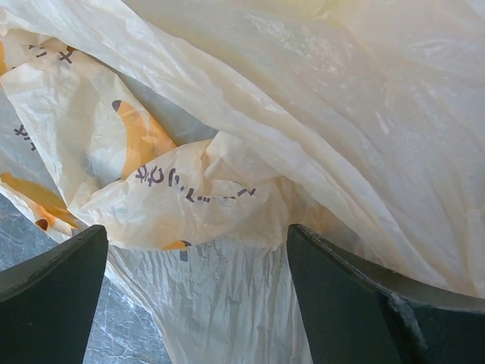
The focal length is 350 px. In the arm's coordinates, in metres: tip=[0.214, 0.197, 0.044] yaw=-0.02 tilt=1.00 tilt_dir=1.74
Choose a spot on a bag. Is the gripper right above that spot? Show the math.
Bag: at (364, 97)
Where the gripper would land: (198, 231)
Offset right in the image ≈ 0.074 m
Offset up in the image ≈ 0.063 m
Image right, in the arm's axes = (cos(yaw), sin(yaw)) = (cos(-0.02), sin(-0.02)) = (1.000, -0.020)
Image up, in the arm's axes = (-sin(yaw), cos(yaw)) = (0.020, 1.000)
Move = offset right × image right + offset up × image up = 0.074 × (1.000, -0.020) + 0.063 × (0.020, 1.000) = (0.075, 0.062) m
Goal = tip + move = (0.214, 0.197) + (0.075, 0.062) = (0.289, 0.259) m
Length of the move = √(0.075² + 0.062²) = 0.097 m
Lined up (within 0.02 m)? 0.097 ≥ 0.02, so no
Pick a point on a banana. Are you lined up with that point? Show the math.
Banana: at (148, 141)
Where the gripper would land: (198, 231)
Offset right in the image ≈ -0.028 m
Offset up in the image ≈ 0.044 m
Image right, in the arm's axes = (cos(yaw), sin(yaw)) = (cos(-0.02), sin(-0.02)) = (1.000, -0.020)
Image up, in the arm's axes = (-sin(yaw), cos(yaw)) = (0.020, 1.000)
Move = offset right × image right + offset up × image up = -0.028 × (1.000, -0.020) + 0.044 × (0.020, 1.000) = (-0.027, 0.045) m
Goal = tip + move = (0.214, 0.197) + (-0.027, 0.045) = (0.187, 0.242) m
Length of the move = √((-0.027)² + 0.045²) = 0.052 m
Lined up (within 0.02 m)? 0.052 ≥ 0.02, so no
